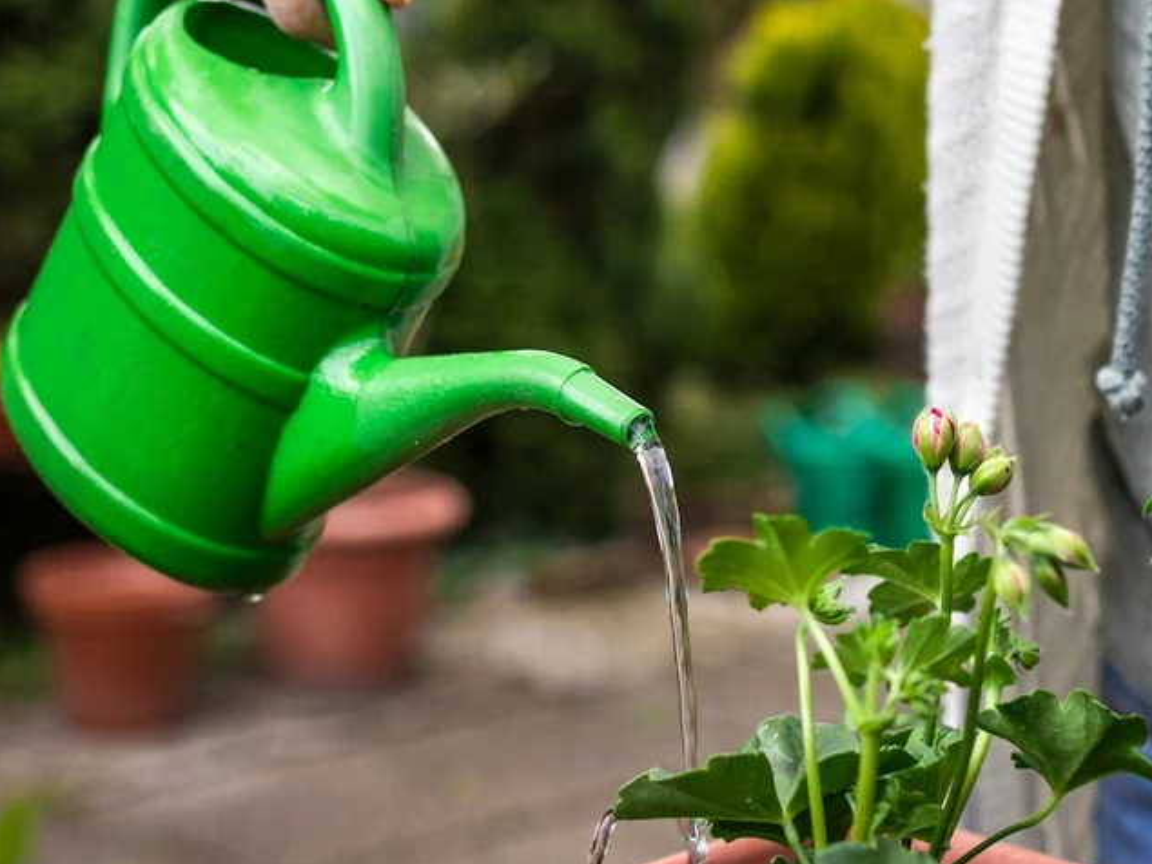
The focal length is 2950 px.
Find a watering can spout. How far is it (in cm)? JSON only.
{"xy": [423, 418], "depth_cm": 99.9}
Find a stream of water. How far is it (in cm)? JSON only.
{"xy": [683, 665], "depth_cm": 93.6}
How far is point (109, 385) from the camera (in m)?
1.055
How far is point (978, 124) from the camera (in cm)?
122.2
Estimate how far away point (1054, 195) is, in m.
1.259
